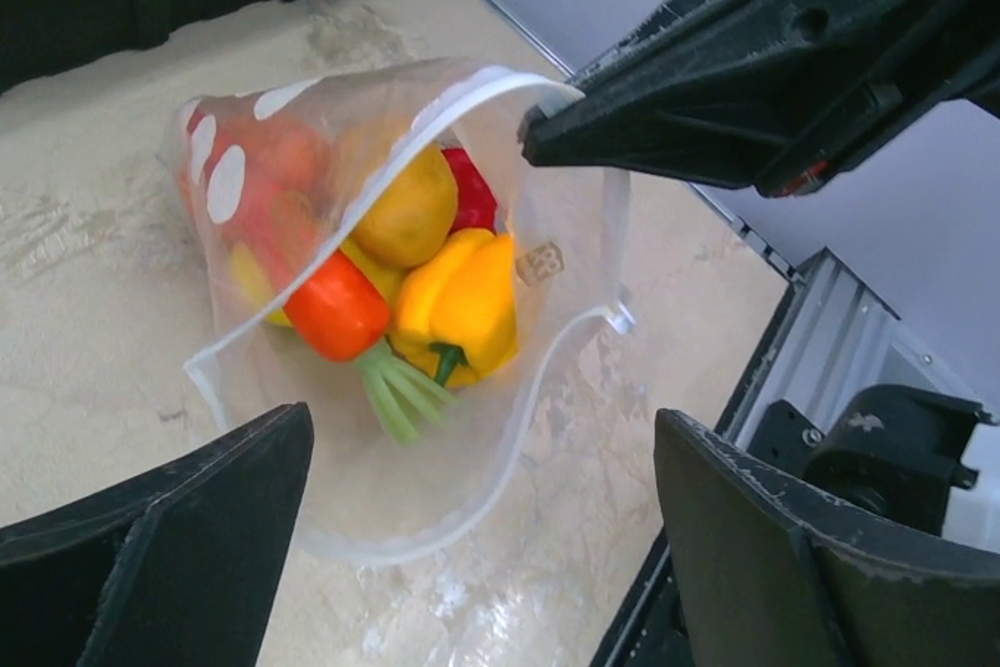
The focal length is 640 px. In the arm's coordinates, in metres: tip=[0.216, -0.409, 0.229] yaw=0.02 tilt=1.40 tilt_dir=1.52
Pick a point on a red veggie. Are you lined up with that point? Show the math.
Red veggie: pixel (475, 200)
Where the gripper would land if lowered straight down: (335, 573)
Gap right in the picture: about 0.035 m
Gap up in the picture: about 0.181 m
Picture right, in the arm's axes = (cos(yaw), sin(yaw)) = (cos(0.02), sin(0.02)) = (1.000, 0.020)
Picture up, in the arm's axes = (-sin(yaw), cos(yaw)) = (-0.020, 1.000)
Move = gap right * picture right + gap up * picture up = 0.035 * (1.000, 0.020) + 0.181 * (-0.020, 1.000) = (0.031, 0.182) m
Target = tip + move = (0.216, -0.409) + (0.031, 0.182) = (0.247, -0.227) m
Distance to move = sqrt(0.031^2 + 0.182^2) = 0.185 m
Lined up (within 0.02 m)? 0.185 >= 0.02, so no
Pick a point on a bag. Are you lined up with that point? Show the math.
Bag: pixel (372, 149)
Where the gripper would land if lowered straight down: (335, 573)
Gap right in the picture: about -0.034 m (measured parallel to the ground, though from here the point appears right of the landing spot)
Gap up in the picture: about 0.078 m
Picture right, in the arm's axes = (cos(yaw), sin(yaw)) = (cos(0.02), sin(0.02)) = (1.000, 0.020)
Picture up, in the arm's axes = (-sin(yaw), cos(yaw)) = (-0.020, 1.000)
Move = gap right * picture right + gap up * picture up = -0.034 * (1.000, 0.020) + 0.078 * (-0.020, 1.000) = (-0.036, 0.077) m
Target = tip + move = (0.216, -0.409) + (-0.036, 0.077) = (0.180, -0.332) m
Distance to move = sqrt((-0.036)^2 + 0.077^2) = 0.085 m
Lined up (within 0.02 m)? 0.085 >= 0.02, so no
